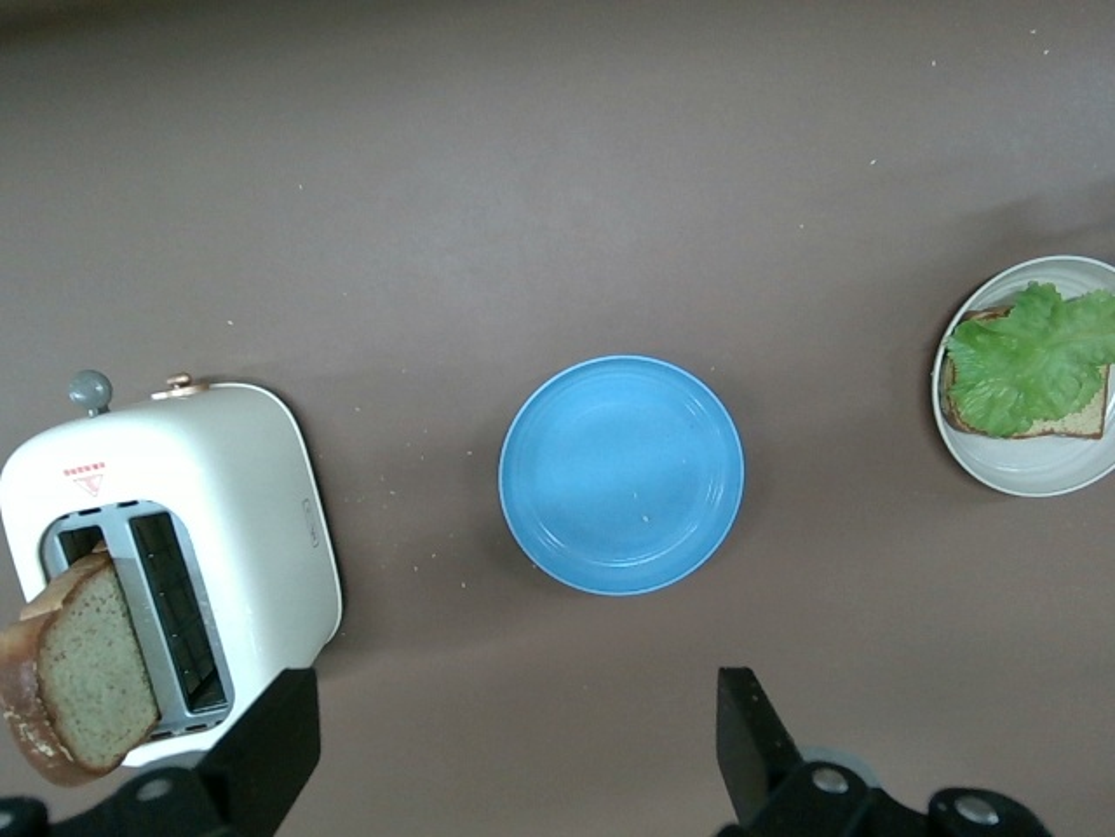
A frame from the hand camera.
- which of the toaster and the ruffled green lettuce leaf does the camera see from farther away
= ruffled green lettuce leaf
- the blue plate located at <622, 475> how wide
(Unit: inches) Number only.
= 7.9
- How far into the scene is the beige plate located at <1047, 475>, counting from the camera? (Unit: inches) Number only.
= 22.4
